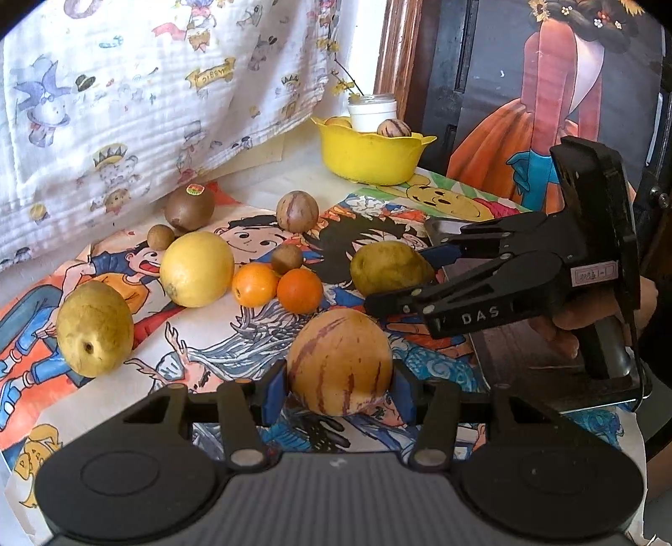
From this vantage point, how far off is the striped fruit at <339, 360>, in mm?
Maybe 122 millimeters.
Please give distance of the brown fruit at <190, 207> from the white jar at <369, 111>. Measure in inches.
Just about 12.5 inches.
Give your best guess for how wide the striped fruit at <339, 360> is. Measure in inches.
Roughly 1.7 inches.
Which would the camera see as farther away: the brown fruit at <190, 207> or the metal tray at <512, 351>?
The brown fruit, it's more distant.
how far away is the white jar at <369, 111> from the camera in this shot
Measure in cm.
43.0 centimeters.
